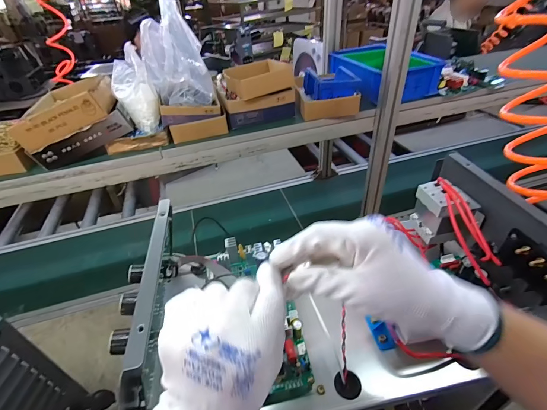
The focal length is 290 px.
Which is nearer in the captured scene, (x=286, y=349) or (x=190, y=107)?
(x=286, y=349)

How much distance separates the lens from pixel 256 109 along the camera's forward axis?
0.699 m

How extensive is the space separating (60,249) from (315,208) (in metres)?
0.936

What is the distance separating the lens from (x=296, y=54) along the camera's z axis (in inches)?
74.94

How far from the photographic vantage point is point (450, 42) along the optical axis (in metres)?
1.399

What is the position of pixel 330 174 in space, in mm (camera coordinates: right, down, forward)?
(239, -130, 1220)

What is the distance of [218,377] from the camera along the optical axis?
0.179 meters

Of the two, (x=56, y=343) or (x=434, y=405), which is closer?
(x=434, y=405)

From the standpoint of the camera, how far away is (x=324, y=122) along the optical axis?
2.438 ft

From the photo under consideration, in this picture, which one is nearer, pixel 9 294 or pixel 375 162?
pixel 375 162

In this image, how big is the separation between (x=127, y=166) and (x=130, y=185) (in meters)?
0.751

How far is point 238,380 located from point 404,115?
2.854ft

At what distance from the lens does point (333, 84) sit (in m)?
0.684

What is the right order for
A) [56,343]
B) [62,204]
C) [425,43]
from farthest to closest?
[425,43] > [62,204] > [56,343]

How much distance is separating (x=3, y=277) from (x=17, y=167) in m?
0.492

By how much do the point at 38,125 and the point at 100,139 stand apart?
0.345ft

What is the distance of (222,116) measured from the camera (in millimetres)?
691

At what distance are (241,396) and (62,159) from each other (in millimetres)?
656

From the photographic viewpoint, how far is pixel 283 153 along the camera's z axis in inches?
56.43

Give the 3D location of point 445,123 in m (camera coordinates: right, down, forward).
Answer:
(0.940, -0.447, 1.586)

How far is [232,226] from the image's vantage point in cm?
103.5

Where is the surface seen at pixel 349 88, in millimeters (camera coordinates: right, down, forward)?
(183, -280, 695)

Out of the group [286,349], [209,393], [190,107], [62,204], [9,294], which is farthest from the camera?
[62,204]
